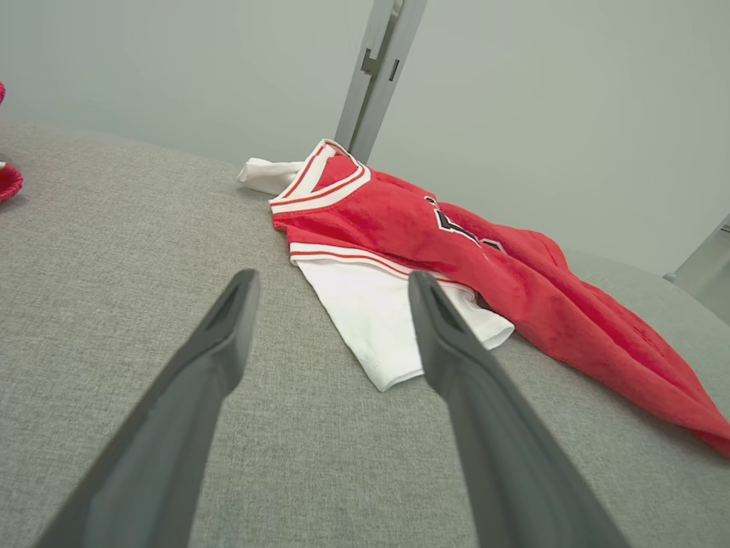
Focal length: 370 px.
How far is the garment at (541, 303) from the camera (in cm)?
32.2
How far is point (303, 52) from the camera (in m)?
0.617
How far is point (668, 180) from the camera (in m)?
0.819
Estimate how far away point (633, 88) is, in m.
0.692
